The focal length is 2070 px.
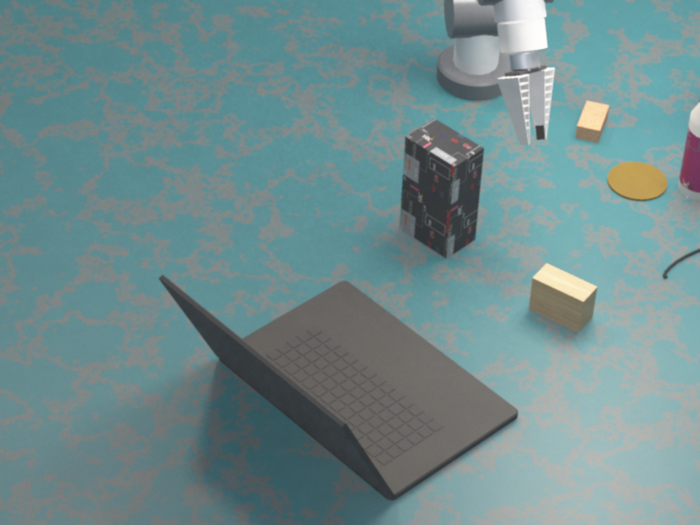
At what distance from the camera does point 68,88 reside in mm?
3371

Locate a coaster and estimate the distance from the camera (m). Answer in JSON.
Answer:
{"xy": [637, 181], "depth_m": 3.233}

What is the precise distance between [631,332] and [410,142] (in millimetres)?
422

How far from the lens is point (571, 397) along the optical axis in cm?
287.2

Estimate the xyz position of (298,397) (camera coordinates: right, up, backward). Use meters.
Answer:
(-0.065, -0.169, -2.598)

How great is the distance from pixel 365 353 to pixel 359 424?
0.140m

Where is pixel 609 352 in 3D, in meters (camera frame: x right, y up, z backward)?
(0.370, -0.128, -2.943)

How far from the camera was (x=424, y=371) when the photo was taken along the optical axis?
288.4cm

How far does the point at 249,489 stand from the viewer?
2.722m

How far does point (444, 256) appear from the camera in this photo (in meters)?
3.083

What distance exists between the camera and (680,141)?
332.1 cm

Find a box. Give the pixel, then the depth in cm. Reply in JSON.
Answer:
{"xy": [440, 187], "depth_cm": 301.3}

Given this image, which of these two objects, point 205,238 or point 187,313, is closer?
point 187,313

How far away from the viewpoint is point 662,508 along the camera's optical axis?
272.1 cm

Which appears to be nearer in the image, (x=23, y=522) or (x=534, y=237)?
(x=23, y=522)

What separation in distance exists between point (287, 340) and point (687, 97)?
89.5cm

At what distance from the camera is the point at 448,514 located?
2701 mm

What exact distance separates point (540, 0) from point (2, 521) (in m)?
1.044

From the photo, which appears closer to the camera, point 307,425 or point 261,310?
point 307,425
